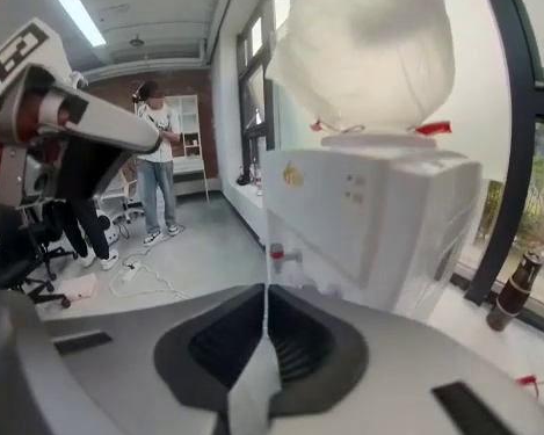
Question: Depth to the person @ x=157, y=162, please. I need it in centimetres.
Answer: The person @ x=157, y=162 sits about 150.1 centimetres away.

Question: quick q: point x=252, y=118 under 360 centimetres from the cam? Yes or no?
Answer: Yes

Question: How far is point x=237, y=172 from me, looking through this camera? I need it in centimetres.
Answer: Roughly 258.9 centimetres.

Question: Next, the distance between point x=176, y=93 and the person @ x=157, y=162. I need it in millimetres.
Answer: It's about 2094 millimetres.

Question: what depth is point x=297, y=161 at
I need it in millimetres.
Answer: About 206 millimetres.

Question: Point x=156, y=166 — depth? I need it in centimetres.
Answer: 152.1 centimetres.

